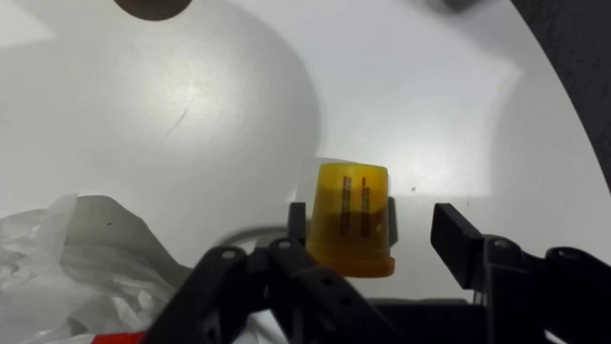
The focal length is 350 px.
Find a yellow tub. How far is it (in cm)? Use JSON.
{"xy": [351, 215], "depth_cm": 16.8}
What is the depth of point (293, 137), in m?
0.211
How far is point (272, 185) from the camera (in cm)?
21.2
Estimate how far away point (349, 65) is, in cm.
20.9
